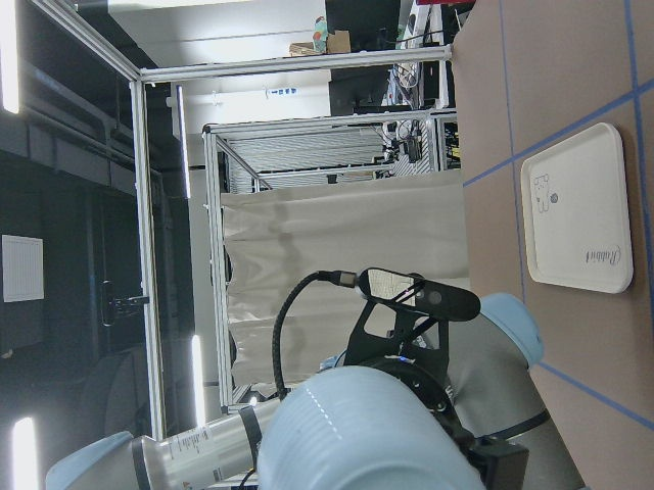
In terms of distance from the camera, does the spot at 473,214 exceed the spot at 294,338? Yes or no?
Answer: no
Depth to the spot at 505,450, please.
Answer: 0.28 meters
Figure out the depth difference between the spot at 81,38 and the closer spot at 557,153
Answer: 0.33 meters
What's the depth to the spot at 295,253?
Answer: 1.97 meters
